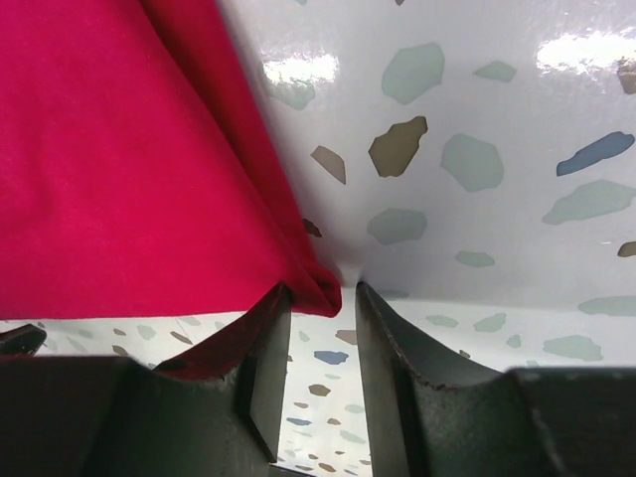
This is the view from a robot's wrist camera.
Which is closer: pixel (526, 180), pixel (399, 415)? -> pixel (399, 415)
How far is pixel (434, 79) from me, looking through this camera? Give it in m. -> 0.089 meters
Quick one: pixel (365, 216) or pixel (399, 417), which is farther out from the camera? -> pixel (365, 216)
Checking: how far is pixel (183, 246) from my camera right now? Give it in m. -> 0.145 meters
